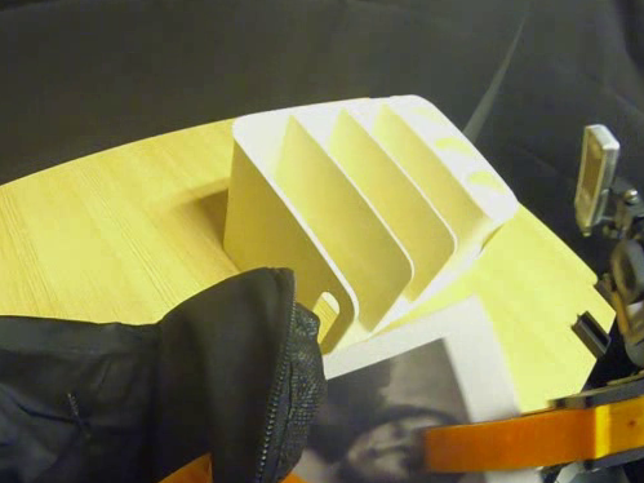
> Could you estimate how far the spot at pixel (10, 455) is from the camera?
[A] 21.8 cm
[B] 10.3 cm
A
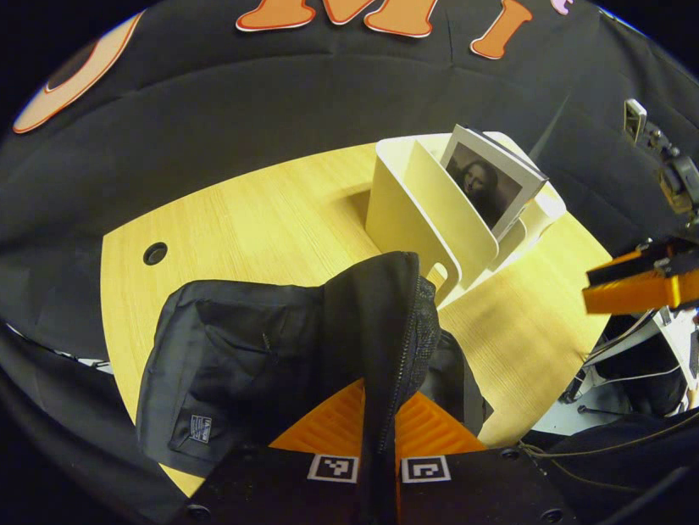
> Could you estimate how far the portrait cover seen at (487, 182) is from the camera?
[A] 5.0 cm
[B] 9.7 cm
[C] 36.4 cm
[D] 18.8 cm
C
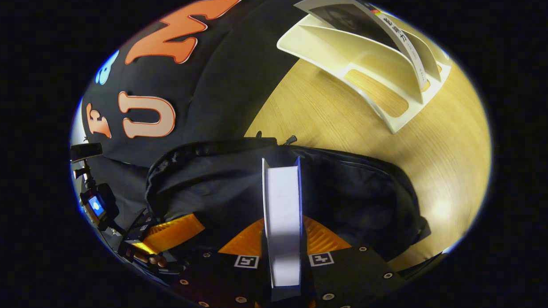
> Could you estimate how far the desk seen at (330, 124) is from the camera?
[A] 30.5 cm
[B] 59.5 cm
A
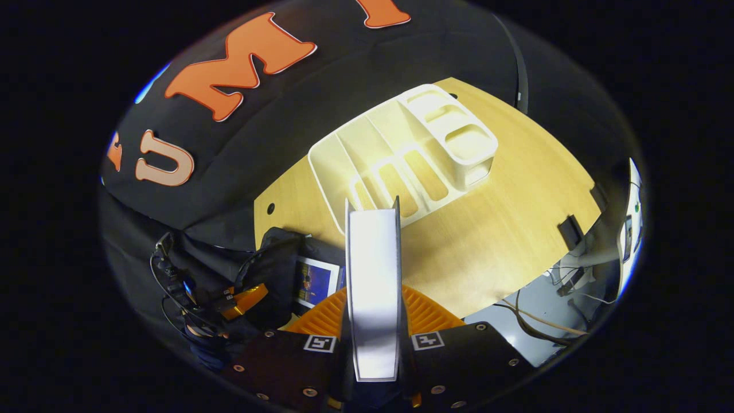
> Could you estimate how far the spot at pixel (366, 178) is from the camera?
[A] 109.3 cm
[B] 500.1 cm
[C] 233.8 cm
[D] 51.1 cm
D
